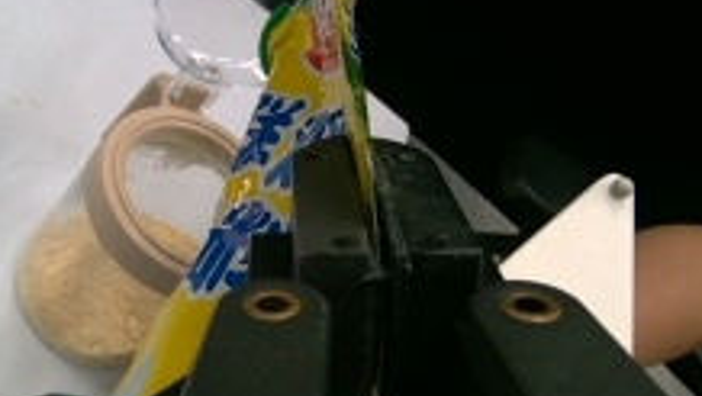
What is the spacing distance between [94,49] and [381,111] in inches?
9.57

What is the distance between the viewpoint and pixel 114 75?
39.9 centimetres

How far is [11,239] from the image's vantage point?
30.8cm

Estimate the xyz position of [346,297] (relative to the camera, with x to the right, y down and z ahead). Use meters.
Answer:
(-0.001, 0.012, 0.083)

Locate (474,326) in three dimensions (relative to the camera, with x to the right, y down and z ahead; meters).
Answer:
(0.013, 0.013, 0.075)

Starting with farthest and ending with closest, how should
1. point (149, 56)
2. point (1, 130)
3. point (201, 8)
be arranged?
point (149, 56) > point (1, 130) > point (201, 8)

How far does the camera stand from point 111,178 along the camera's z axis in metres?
0.244

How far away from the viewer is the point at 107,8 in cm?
42.3

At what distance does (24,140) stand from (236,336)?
12.29 inches

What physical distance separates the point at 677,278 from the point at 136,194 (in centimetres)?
36.1

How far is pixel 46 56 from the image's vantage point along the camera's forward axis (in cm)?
37.3

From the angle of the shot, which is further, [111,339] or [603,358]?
[111,339]

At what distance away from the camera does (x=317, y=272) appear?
0.270 feet

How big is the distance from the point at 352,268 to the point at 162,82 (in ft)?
0.775

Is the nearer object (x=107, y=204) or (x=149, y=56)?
(x=107, y=204)

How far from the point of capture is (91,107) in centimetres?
37.7

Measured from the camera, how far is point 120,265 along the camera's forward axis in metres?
0.246
